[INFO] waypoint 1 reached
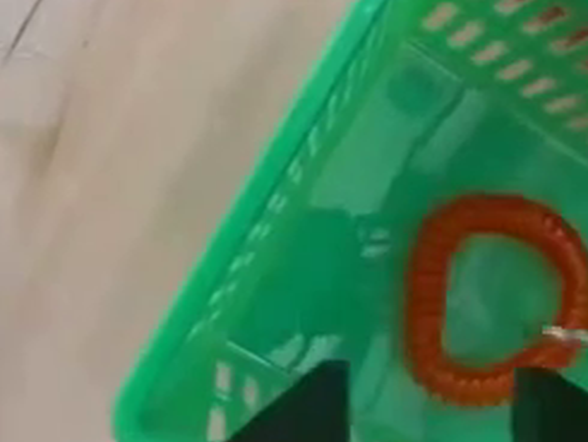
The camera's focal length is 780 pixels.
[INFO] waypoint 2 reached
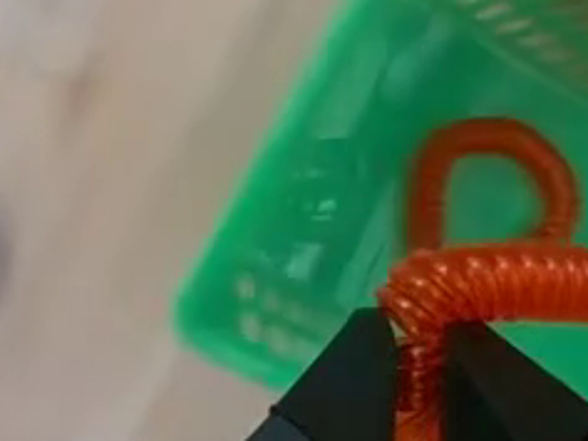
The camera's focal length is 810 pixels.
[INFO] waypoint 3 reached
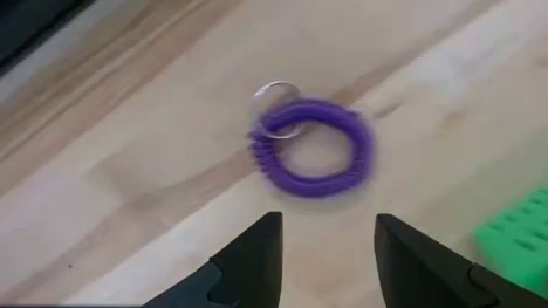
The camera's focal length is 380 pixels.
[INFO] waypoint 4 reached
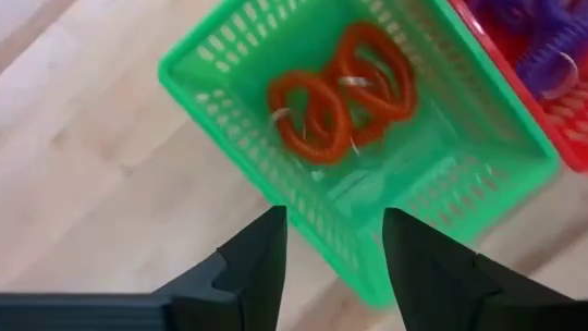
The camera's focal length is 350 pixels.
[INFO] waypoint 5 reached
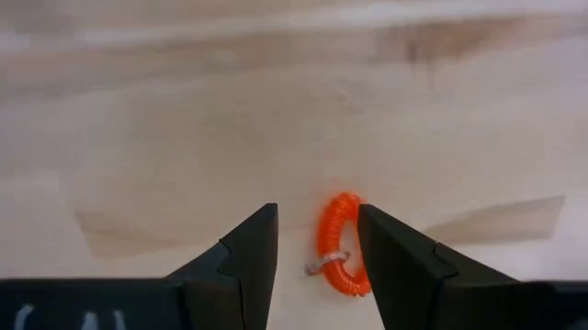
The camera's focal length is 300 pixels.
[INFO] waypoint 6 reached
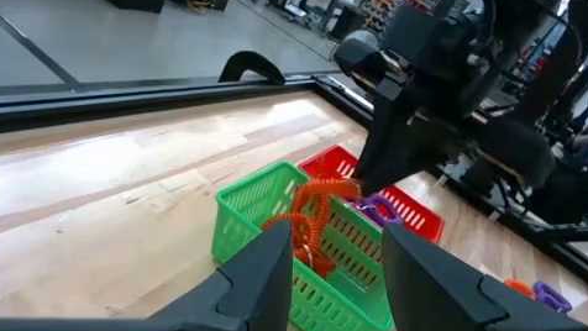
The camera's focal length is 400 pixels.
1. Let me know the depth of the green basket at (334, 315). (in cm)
26.5
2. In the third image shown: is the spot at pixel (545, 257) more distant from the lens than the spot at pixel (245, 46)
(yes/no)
No
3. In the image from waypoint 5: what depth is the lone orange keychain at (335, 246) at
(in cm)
16.1
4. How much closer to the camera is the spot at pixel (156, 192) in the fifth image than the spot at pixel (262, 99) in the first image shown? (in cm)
5.0
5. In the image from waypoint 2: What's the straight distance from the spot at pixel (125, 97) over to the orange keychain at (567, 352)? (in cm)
14.4
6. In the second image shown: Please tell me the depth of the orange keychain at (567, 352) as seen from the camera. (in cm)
23.2
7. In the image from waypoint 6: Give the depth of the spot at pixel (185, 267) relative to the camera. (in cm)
29.6
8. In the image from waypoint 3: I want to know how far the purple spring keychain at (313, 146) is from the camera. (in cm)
16.7
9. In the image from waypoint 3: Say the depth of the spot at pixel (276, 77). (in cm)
15.8
